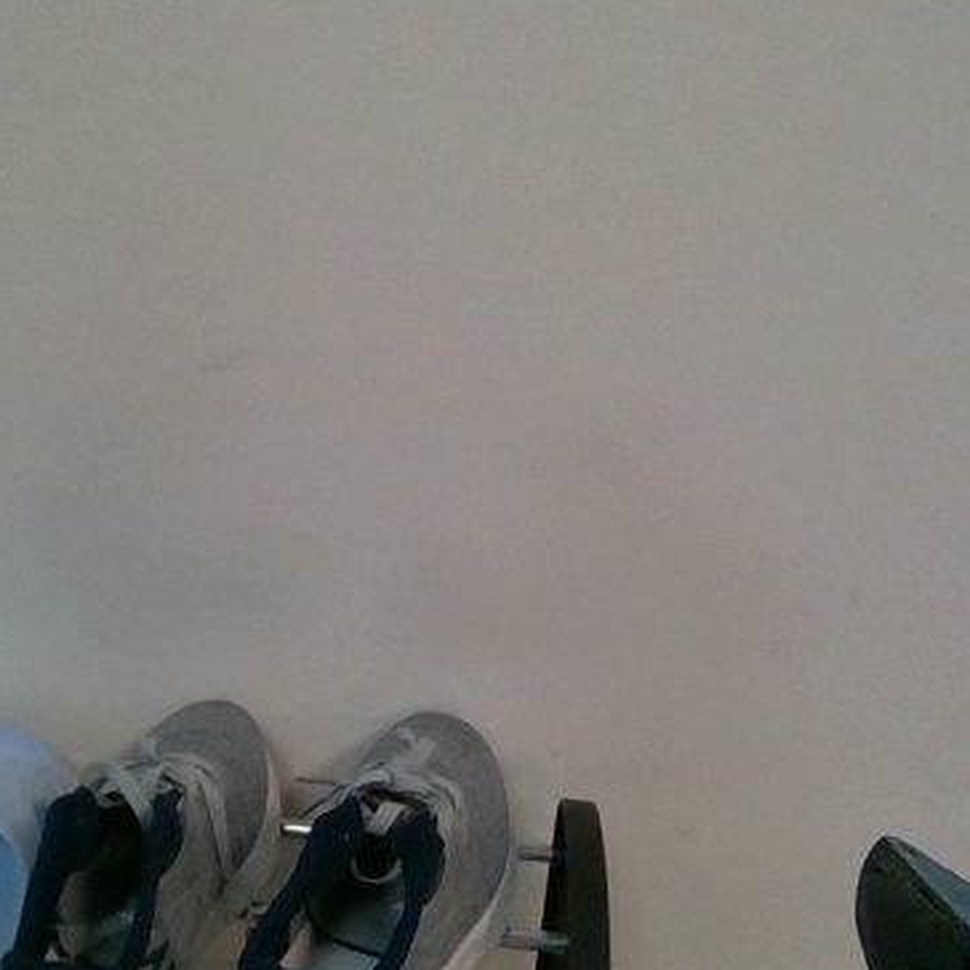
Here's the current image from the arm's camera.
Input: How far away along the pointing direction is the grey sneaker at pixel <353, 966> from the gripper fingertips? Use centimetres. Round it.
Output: about 21 cm
